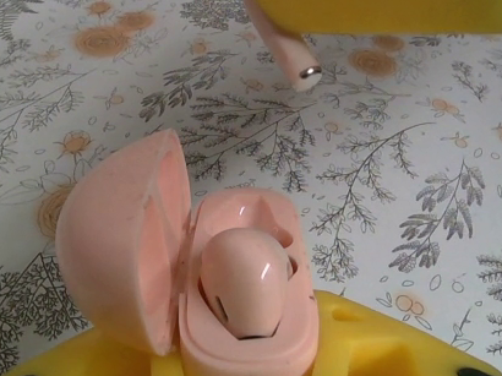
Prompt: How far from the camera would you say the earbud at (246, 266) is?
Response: Close to 6.4 cm.

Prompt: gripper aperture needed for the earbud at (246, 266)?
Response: Probably around 1.2 cm.

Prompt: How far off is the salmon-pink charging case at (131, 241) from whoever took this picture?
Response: About 6.1 cm from the camera.

